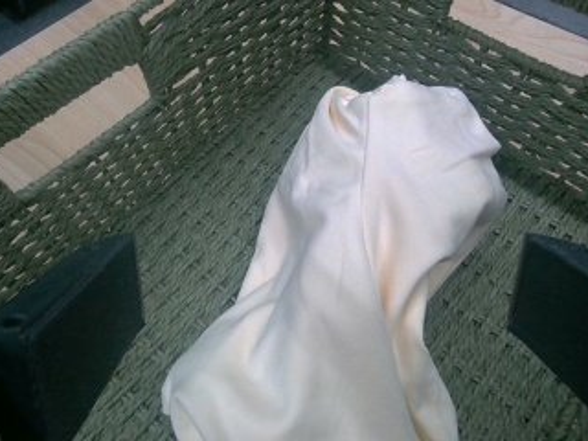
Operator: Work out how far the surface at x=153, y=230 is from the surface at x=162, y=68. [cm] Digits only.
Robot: 9.8
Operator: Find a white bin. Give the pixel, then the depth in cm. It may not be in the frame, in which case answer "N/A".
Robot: N/A
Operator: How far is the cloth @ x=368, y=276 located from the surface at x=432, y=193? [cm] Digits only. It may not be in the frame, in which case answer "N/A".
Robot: 4.5
